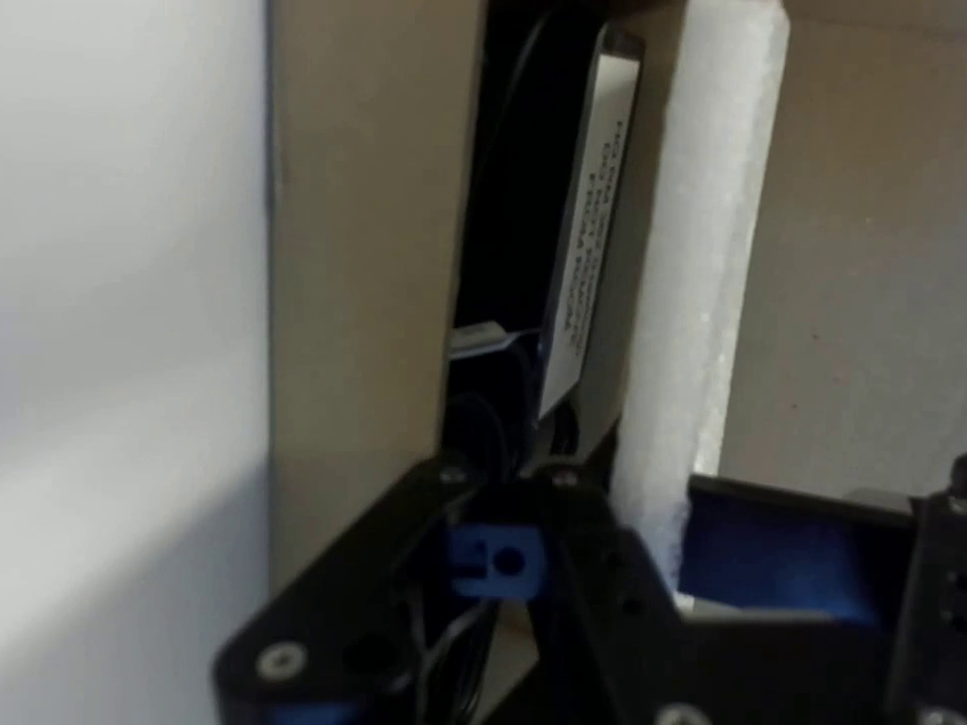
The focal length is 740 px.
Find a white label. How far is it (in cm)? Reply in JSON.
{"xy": [614, 68], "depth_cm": 19.2}
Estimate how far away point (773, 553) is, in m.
0.13
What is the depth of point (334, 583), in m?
0.10
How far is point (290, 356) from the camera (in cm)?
15.2
